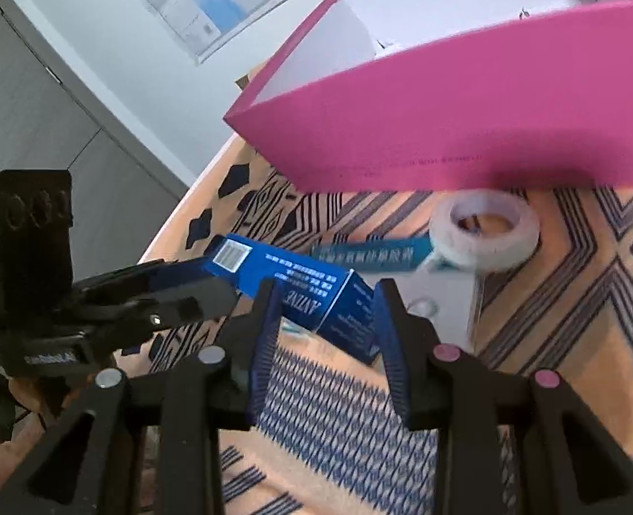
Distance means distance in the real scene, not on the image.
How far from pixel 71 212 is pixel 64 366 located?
0.408 ft

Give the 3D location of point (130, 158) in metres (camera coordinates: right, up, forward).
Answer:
(-0.781, 0.382, 1.250)

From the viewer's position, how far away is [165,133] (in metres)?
1.192

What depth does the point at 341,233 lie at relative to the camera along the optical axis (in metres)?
0.259

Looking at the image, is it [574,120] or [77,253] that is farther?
[77,253]

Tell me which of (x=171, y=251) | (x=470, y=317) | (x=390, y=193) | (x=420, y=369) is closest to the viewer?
(x=420, y=369)

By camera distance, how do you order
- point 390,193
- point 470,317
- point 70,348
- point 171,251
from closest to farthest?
point 70,348 → point 470,317 → point 390,193 → point 171,251

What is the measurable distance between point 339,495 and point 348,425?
0.129 ft

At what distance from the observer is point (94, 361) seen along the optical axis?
0.115 m

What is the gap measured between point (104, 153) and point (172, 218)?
38.26 inches

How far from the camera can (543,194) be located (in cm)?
16.4

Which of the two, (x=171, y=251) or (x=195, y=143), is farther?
(x=195, y=143)

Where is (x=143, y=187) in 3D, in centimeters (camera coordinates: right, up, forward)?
(-73.1, 27.1, 131.1)

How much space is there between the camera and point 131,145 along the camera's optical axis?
1.243 metres

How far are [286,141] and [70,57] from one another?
139.9 centimetres

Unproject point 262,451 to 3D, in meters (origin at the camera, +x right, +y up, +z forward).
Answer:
(-0.033, -0.120, 0.188)

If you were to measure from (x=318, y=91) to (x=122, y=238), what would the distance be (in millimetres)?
1346

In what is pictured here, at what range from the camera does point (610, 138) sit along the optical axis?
0.109 m

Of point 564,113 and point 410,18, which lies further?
point 410,18

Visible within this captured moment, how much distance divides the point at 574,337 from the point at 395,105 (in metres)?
0.144

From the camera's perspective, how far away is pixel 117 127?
1186 mm

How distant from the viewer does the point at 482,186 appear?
192mm

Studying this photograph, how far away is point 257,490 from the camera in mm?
172
